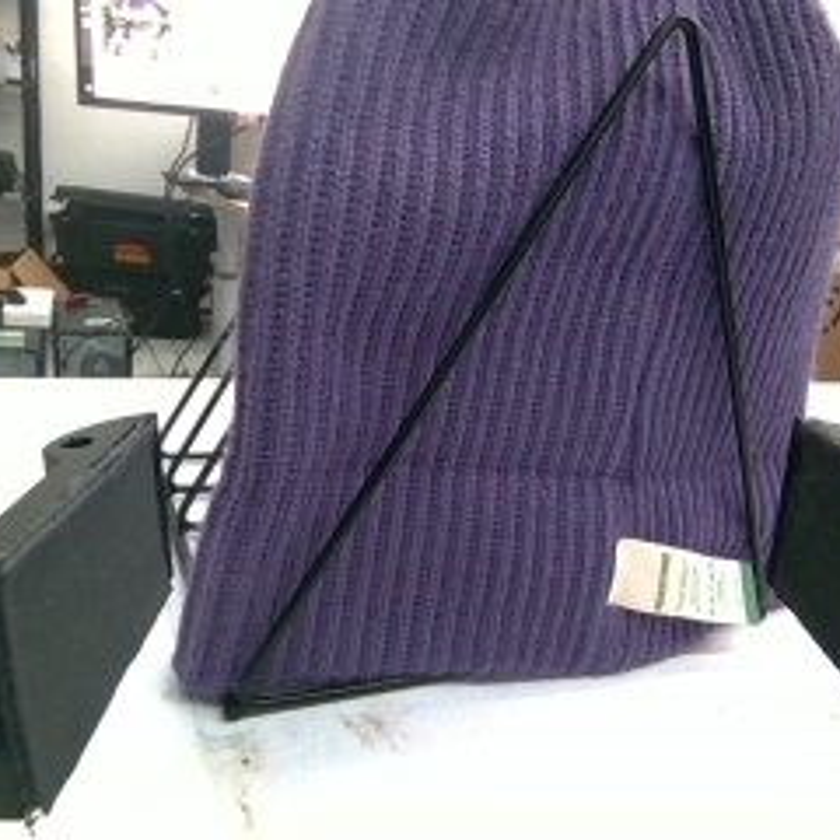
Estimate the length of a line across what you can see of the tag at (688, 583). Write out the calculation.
Real span ≈ 2.0 cm
Edge pixels: (681, 617), (694, 555)
Span in pixels = sqrt((694 - 681)^2 + (617 - 555)^2) = 63 px
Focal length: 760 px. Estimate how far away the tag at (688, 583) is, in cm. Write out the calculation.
Distance = focal length * real span / span in pixels = 760 * 2.0 / 63 = 24.1 cm
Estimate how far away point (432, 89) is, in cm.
17.1
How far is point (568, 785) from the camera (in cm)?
19.0
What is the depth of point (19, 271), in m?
2.347
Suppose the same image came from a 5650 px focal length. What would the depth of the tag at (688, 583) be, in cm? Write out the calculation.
Distance = focal length * real span / span in pixels = 5650 * 2.0 / 63 = 179.4 cm
